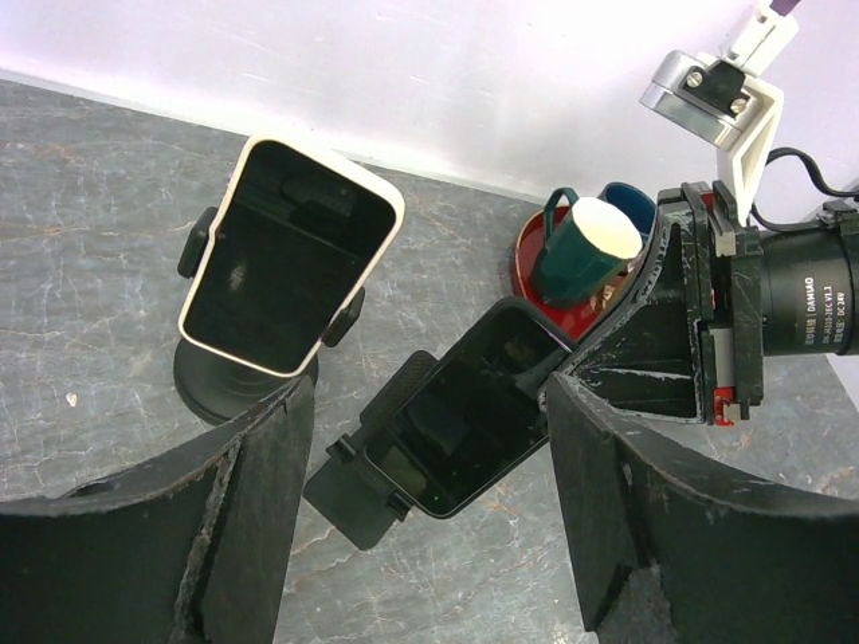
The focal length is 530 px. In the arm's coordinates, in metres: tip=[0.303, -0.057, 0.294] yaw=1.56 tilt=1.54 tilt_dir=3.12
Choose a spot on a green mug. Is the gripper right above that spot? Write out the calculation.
Green mug: pixel (595, 240)
Spot straight below the gripper: (287, 587)
Offset right in the image ≈ 0.232 m
Offset up in the image ≈ 0.307 m
Image right, in the arm's axes = (cos(yaw), sin(yaw)) = (cos(1.56), sin(1.56)) = (0.011, 1.000)
Image up, in the arm's axes = (-sin(yaw), cos(yaw)) = (-1.000, 0.011)
Move = offset right × image right + offset up × image up = 0.232 × (0.011, 1.000) + 0.307 × (-1.000, 0.011) = (-0.304, 0.235) m
New position = tip + move = (0.303, -0.057) + (-0.304, 0.235) = (-0.001, 0.178) m
Length of the move = √((-0.304)² + 0.235²) = 0.384 m
Lined up (within 0.02 m)? 0.384 ≥ 0.02, so no
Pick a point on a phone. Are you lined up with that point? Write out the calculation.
Phone: pixel (305, 222)
Spot straight below the gripper: (287, 587)
Offset right in the image ≈ -0.043 m (as if seen from straight overhead; perspective puts the point's pixel right of the landing spot)
Offset up in the image ≈ 0.112 m
Image right, in the arm's axes = (cos(yaw), sin(yaw)) = (cos(1.56), sin(1.56)) = (0.011, 1.000)
Image up, in the arm's axes = (-sin(yaw), cos(yaw)) = (-1.000, 0.011)
Move = offset right × image right + offset up × image up = -0.043 × (0.011, 1.000) + 0.112 × (-1.000, 0.011) = (-0.112, -0.042) m
New position = tip + move = (0.303, -0.057) + (-0.112, -0.042) = (0.191, -0.099) m
Length of the move = √((-0.112)² + (-0.042)²) = 0.120 m
Lined up (within 0.02 m)? 0.120 ≥ 0.02, so no
